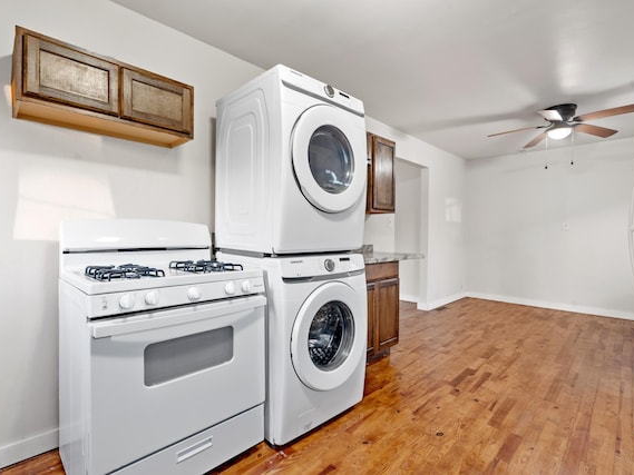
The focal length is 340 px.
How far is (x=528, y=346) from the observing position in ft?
11.5

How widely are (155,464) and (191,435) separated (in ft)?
0.53

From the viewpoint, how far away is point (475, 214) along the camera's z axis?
606 centimetres

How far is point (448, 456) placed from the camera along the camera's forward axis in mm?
1764

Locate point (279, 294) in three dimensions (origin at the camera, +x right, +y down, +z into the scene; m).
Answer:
(-0.20, 0.29, 1.77)

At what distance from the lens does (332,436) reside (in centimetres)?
191

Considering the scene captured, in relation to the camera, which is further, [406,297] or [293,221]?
[406,297]

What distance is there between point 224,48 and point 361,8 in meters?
1.04

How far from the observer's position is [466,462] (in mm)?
1721

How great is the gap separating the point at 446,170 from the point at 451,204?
573 mm

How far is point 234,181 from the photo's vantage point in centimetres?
211

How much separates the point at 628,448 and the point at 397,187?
454 centimetres

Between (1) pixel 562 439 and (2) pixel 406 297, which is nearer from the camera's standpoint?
(1) pixel 562 439

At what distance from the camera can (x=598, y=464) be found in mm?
1732

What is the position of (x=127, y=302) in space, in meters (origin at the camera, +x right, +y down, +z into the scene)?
(-0.70, 0.24, 1.25)

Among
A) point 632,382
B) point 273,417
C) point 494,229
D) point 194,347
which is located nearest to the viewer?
point 194,347

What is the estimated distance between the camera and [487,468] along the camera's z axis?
168 centimetres

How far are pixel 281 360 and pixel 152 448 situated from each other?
0.66 meters

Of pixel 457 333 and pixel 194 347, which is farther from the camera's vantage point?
pixel 457 333

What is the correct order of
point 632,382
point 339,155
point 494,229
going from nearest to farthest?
1. point 339,155
2. point 632,382
3. point 494,229

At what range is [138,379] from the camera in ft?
4.29

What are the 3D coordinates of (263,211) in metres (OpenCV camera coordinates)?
(-0.30, -0.14, 1.87)

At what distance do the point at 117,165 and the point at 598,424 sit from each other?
3.27 metres
